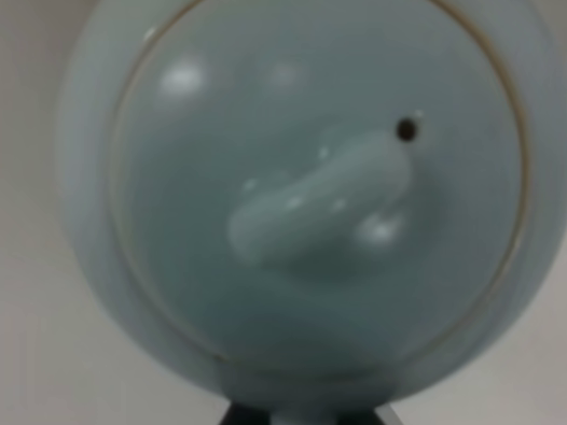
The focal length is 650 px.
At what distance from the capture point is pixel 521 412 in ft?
1.011

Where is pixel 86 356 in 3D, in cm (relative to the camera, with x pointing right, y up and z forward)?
(-9.3, -6.8, 30.9)

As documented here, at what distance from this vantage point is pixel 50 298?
0.296m

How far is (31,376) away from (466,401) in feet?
0.697

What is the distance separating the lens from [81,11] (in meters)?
0.263

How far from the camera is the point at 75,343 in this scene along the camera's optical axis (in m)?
0.306

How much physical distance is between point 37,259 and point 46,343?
0.138 ft

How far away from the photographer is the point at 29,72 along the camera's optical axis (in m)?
0.265

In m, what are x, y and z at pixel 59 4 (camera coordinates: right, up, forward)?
(-0.087, 0.081, 0.261)

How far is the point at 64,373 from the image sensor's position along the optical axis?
309 millimetres

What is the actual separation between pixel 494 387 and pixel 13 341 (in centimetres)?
22.3

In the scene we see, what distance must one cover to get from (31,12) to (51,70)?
0.074 ft

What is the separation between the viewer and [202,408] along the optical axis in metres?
0.329

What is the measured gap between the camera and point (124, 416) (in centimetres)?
32.2

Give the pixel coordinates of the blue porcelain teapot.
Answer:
(314, 188)
